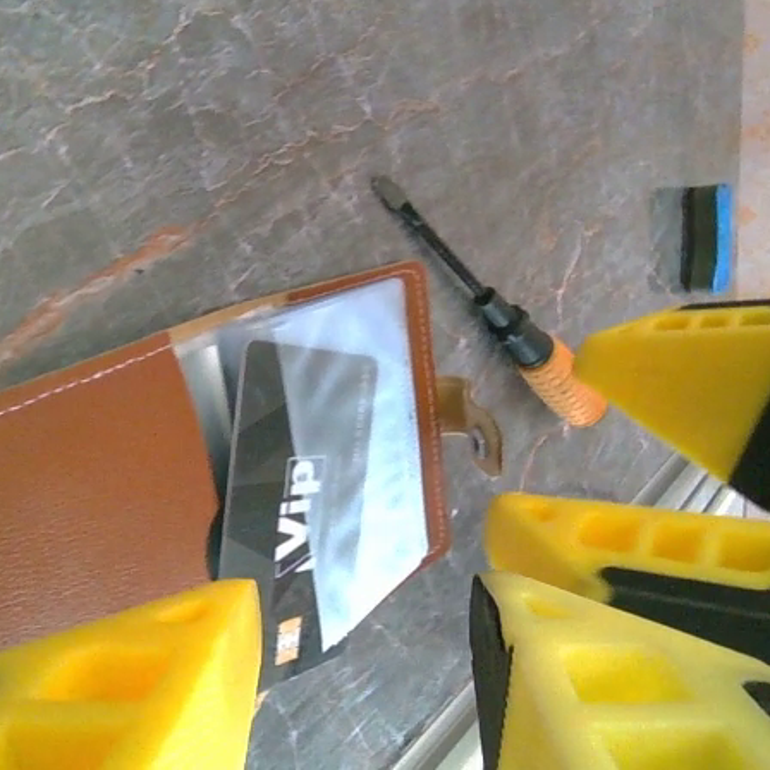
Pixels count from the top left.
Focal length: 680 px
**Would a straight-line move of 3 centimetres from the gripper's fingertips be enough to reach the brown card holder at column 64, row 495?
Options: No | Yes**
No

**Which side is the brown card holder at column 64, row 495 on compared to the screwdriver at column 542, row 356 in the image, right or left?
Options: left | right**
left

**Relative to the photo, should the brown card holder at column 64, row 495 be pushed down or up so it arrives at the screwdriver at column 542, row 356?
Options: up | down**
up

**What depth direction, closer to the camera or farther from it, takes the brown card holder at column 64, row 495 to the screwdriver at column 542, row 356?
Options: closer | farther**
farther

